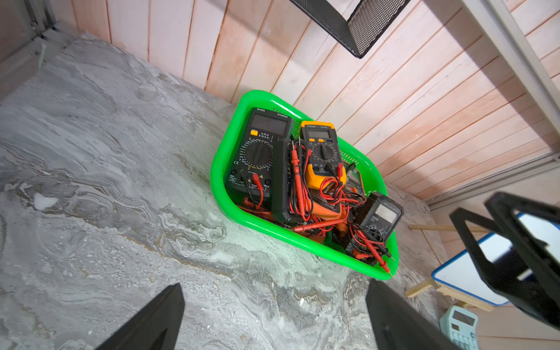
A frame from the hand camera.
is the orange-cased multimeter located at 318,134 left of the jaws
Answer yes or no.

no

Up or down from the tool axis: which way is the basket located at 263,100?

up

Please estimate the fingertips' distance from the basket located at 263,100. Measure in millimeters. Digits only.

342

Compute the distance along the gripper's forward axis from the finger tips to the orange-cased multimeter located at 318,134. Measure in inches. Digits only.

11.8

